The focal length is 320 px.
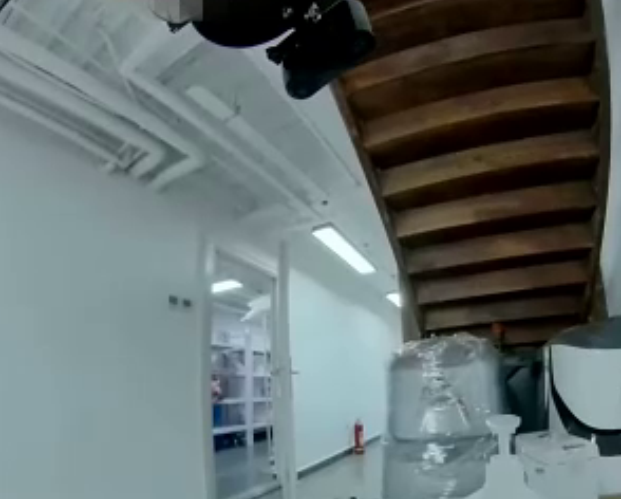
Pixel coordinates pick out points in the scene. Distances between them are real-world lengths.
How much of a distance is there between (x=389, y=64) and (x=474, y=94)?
0.418 m

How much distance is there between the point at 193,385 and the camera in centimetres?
195.3

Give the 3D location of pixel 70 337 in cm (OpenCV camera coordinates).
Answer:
(-125.8, 36.9, 145.6)

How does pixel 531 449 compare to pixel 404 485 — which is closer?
pixel 531 449

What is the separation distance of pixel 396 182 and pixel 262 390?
236.3 centimetres

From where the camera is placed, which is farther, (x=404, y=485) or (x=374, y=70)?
(x=374, y=70)

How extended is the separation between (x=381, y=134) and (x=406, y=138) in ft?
0.417

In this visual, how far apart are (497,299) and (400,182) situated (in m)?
1.093

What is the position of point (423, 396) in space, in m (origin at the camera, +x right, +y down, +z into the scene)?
(0.443, 0.562, 1.104)

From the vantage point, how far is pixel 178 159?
2.016m

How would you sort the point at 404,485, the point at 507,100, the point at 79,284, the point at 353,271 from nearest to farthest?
1. the point at 404,485
2. the point at 507,100
3. the point at 79,284
4. the point at 353,271

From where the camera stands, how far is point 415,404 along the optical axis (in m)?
1.107

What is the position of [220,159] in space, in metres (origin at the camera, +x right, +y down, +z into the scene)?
(-0.569, -0.583, 2.110)

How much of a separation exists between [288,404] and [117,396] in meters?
1.063

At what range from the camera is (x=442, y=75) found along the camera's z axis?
4.587ft

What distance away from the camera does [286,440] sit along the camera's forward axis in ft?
6.118

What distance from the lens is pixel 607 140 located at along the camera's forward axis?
3.945 feet

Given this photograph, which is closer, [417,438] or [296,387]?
[417,438]

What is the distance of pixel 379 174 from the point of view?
1809 millimetres

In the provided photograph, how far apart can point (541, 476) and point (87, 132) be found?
8.466ft

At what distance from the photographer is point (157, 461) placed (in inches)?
61.20

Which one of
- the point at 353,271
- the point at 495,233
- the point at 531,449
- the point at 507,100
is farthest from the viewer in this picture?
the point at 353,271

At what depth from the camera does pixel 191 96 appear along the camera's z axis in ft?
5.262
